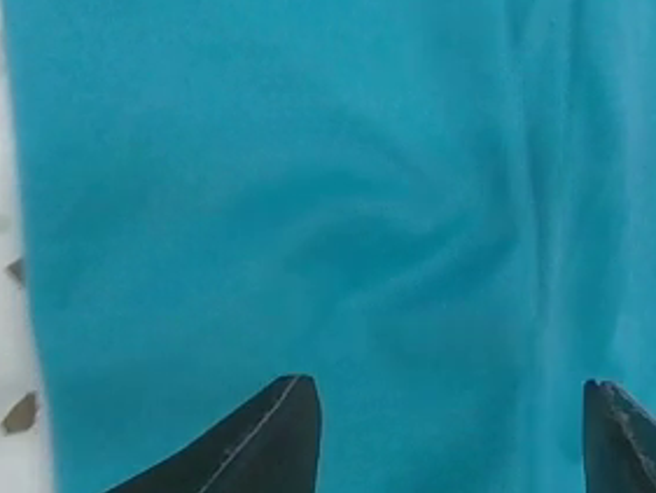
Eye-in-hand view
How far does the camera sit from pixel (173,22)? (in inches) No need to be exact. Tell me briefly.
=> From the viewpoint of this photo, pixel (173,22) is 8 in away.
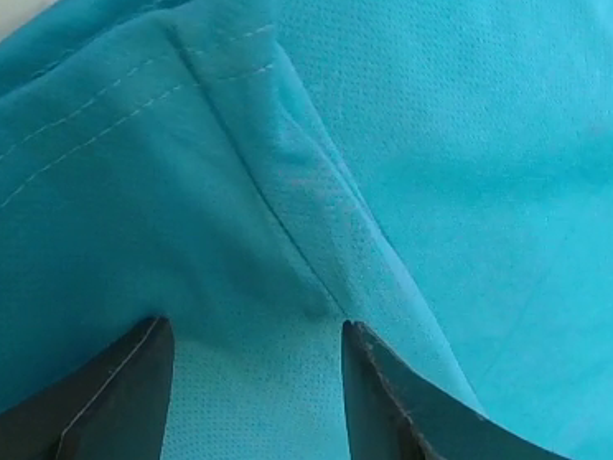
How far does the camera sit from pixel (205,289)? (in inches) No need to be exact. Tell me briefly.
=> From the viewpoint of this photo, pixel (205,289) is 6 in away.
